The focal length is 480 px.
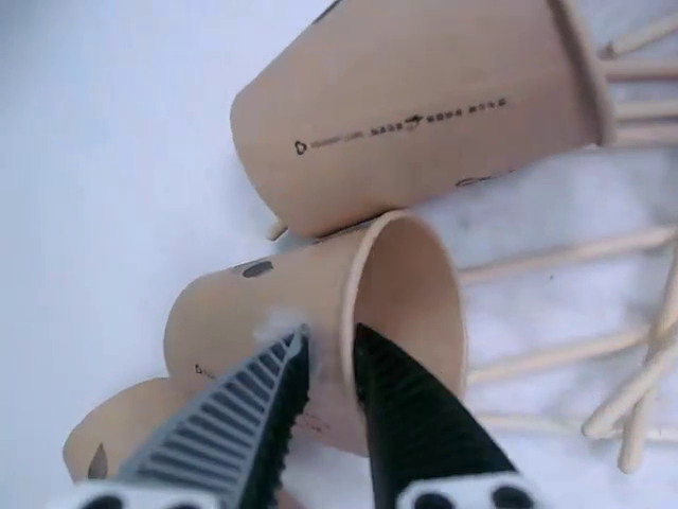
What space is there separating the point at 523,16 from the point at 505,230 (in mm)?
82

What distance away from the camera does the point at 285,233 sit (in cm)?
19.7

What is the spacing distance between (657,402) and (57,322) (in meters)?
0.26

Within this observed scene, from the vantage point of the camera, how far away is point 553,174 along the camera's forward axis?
0.16 meters

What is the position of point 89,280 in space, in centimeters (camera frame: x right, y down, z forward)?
(-12.4, 1.2, 23.8)

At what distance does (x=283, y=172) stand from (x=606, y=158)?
0.332 ft

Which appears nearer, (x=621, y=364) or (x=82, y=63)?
(x=621, y=364)

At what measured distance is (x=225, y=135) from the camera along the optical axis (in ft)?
0.67

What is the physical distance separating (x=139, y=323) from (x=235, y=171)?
0.09 m

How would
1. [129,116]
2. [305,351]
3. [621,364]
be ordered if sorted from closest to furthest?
1. [305,351]
2. [621,364]
3. [129,116]

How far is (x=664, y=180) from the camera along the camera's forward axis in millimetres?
145

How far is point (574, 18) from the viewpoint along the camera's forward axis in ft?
0.29

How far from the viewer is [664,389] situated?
0.15 meters

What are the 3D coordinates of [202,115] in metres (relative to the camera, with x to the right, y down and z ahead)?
(-0.059, -0.061, 0.209)

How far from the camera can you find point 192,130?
21.1 cm

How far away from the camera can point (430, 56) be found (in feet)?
0.35

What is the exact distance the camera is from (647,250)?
14.7 centimetres

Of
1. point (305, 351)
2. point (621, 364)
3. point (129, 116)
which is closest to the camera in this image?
point (305, 351)

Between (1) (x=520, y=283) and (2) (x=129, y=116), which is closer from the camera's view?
(1) (x=520, y=283)

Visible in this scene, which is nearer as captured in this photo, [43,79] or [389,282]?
[389,282]

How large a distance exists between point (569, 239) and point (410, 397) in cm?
8.8

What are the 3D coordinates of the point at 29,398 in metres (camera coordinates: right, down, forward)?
(-0.168, 0.077, 0.259)

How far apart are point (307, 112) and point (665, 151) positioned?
10.8cm
